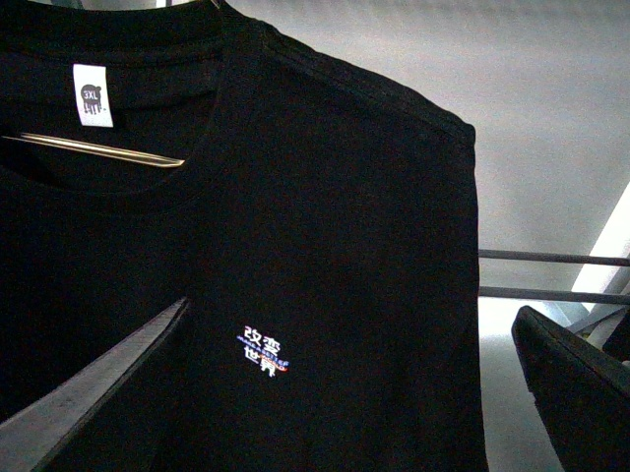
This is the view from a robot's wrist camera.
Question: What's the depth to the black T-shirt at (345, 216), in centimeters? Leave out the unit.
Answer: 22.7

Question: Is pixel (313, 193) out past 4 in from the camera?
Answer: Yep.

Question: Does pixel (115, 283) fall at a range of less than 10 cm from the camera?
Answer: Nope.

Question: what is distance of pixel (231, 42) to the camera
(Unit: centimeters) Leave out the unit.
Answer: 20.9

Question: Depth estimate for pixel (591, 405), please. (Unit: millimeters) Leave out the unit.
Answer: 77

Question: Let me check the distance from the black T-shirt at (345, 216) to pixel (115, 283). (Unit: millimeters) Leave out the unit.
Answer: 148

